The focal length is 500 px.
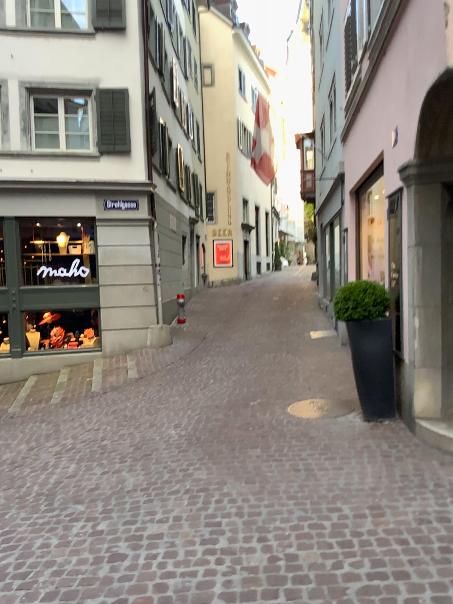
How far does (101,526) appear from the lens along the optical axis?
120 inches

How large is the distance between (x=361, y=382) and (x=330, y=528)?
2.19 meters

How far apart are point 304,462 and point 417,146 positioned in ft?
8.88

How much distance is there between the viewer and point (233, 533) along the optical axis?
2775 millimetres

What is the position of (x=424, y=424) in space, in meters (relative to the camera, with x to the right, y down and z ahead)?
(1.64, 1.06, 4.11)

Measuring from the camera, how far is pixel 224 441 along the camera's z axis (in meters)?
4.41

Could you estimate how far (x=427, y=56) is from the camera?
4.64 m

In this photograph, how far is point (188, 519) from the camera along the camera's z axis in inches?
118

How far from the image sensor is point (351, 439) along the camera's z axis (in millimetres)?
4180

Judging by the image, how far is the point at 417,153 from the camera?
414cm

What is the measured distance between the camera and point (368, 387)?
475 centimetres

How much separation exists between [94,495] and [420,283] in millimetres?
3079

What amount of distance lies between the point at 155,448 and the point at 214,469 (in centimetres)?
84

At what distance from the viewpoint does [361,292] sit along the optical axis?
486 centimetres

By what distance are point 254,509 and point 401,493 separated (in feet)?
3.00

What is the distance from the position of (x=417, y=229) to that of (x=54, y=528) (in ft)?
11.6

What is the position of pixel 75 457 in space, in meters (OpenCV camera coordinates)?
(-1.32, 1.43, 4.41)

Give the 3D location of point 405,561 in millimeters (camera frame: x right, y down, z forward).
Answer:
(850, 1255, 2354)
